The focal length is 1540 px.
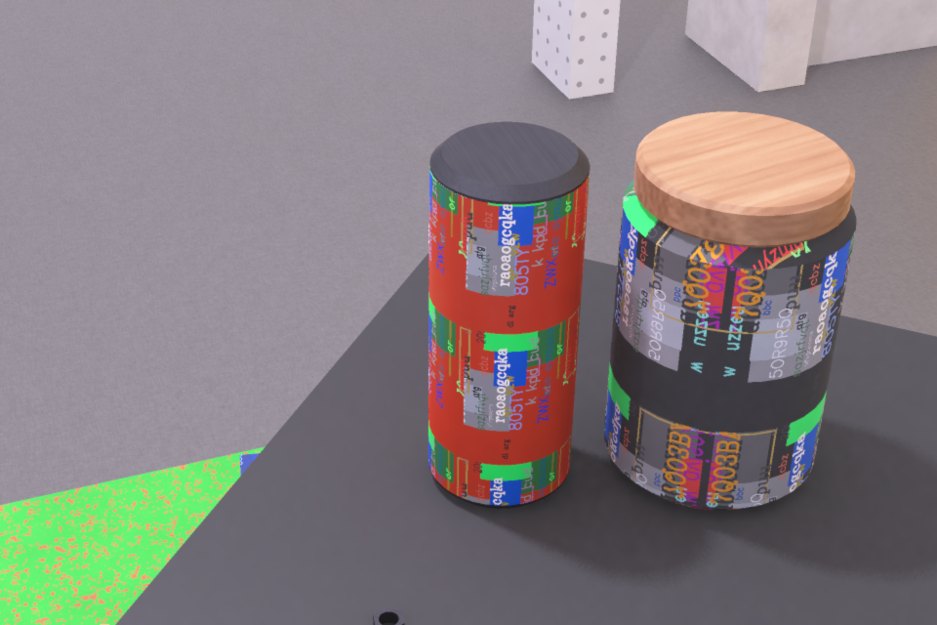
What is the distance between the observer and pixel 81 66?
314.6cm

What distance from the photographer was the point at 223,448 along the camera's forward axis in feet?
6.92

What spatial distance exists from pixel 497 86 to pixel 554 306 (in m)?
2.63

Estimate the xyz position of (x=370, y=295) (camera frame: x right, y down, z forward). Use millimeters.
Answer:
(-156, -27, 2441)

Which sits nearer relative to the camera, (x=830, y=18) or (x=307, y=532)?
(x=307, y=532)

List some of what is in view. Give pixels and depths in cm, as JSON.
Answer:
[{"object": "can", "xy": [504, 310], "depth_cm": 50.9}]

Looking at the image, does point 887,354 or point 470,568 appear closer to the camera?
point 470,568

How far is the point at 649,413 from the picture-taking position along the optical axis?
54.5 cm

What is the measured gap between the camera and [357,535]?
0.55m

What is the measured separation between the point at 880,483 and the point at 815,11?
2704 mm

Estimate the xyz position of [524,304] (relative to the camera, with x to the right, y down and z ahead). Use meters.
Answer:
(0.019, -0.003, 0.508)

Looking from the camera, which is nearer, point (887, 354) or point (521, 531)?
point (521, 531)

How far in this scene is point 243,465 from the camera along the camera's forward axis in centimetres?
104.6

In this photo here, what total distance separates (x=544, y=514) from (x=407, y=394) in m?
0.09

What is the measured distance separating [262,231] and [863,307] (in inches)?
39.25

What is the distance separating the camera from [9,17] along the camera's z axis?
335.6 centimetres

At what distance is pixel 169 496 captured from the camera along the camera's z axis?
1060mm

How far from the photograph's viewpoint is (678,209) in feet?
1.65
